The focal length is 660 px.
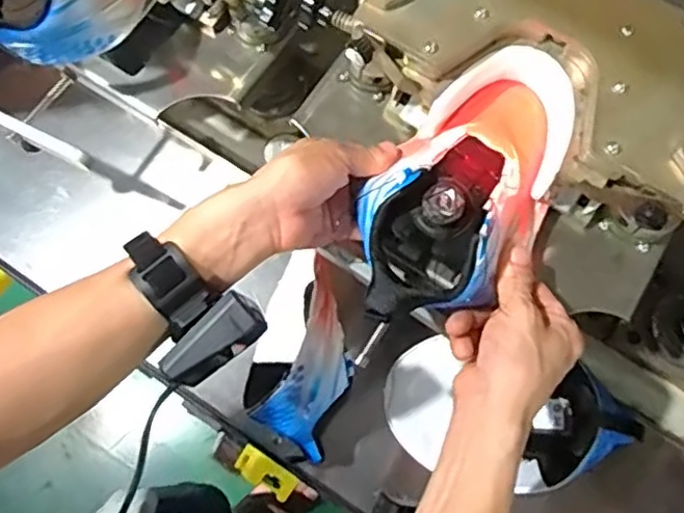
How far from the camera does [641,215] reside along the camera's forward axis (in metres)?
0.43

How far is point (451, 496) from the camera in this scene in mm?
418

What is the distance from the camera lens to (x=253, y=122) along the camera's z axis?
29.32 inches

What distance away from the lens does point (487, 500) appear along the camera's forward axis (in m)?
0.40

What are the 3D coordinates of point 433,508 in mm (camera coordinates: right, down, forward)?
(58, 156, 423)

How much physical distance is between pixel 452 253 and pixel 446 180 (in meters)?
0.05

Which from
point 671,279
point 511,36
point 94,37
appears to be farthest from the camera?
point 671,279

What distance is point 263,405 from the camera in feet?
1.89

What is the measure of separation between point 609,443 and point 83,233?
22.29 inches

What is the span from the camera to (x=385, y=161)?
1.627 ft

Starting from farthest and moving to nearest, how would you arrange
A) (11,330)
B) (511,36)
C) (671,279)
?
1. (671,279)
2. (511,36)
3. (11,330)

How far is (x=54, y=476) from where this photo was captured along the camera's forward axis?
56.73 inches

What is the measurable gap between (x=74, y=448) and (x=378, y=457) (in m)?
1.01

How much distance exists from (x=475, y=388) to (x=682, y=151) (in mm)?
210

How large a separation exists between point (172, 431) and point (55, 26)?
112.3cm

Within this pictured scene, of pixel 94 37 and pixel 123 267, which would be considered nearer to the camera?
pixel 123 267

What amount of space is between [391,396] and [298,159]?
300 mm

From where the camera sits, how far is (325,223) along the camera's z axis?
48.8 centimetres

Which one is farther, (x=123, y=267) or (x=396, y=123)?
(x=396, y=123)

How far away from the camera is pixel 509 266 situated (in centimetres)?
47.0

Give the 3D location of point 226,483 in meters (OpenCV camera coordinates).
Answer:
(-0.239, 0.467, 1.408)

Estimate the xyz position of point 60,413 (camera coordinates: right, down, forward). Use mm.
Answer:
(-175, 97, 423)

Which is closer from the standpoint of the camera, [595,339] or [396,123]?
[396,123]
